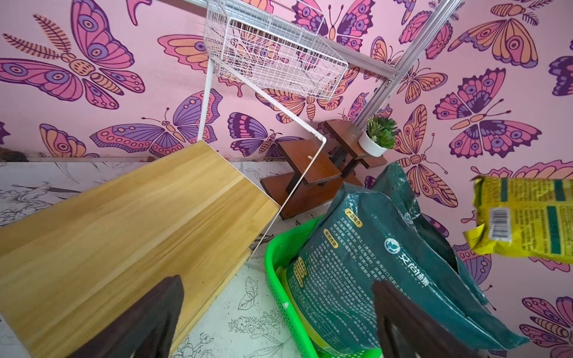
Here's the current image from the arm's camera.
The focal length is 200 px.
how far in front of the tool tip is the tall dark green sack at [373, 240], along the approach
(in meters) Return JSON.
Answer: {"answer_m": 0.148}
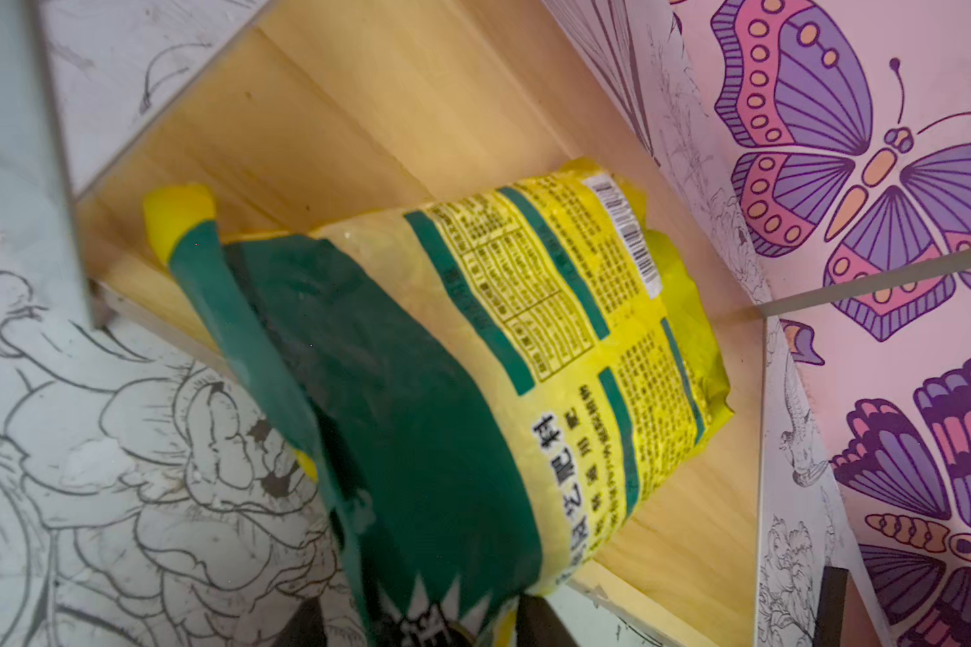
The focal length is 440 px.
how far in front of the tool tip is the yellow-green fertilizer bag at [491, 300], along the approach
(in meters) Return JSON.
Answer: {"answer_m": 0.037}
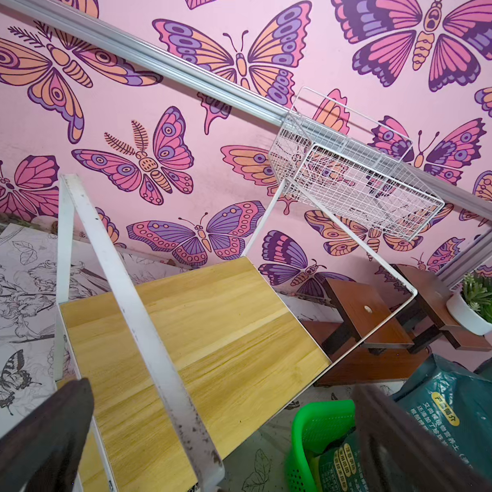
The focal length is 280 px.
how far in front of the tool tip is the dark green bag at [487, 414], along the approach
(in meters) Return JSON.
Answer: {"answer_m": 0.104}
